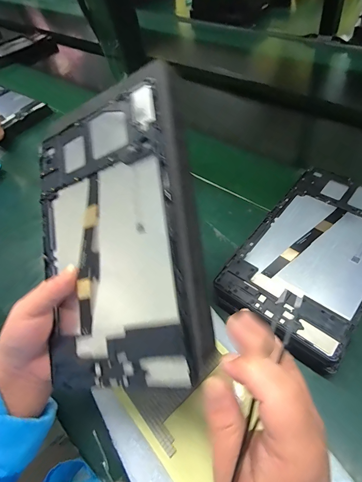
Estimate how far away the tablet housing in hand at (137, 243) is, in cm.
24.6
